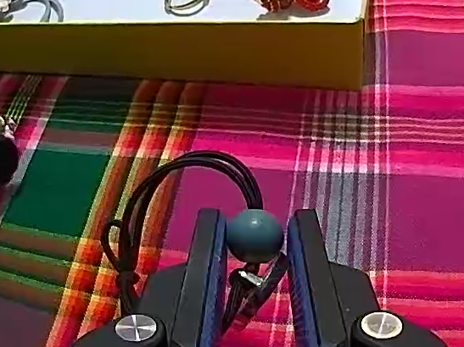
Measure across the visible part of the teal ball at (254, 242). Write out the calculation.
Real size ~ 1.2 cm
Endpoints: (254, 209), (254, 262)
Size in the image = 262 - 209 = 53 px
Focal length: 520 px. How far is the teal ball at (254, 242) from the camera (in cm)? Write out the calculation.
Depth = focal length * real size / size in the image = 520 * 1.2 / 53 = 11.8 cm
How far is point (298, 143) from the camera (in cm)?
18.5
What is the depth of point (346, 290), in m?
0.091
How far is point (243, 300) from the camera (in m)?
0.115
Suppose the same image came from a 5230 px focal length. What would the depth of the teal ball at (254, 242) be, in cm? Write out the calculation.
Depth = focal length * real size / size in the image = 5230 * 1.2 / 53 = 118.4 cm
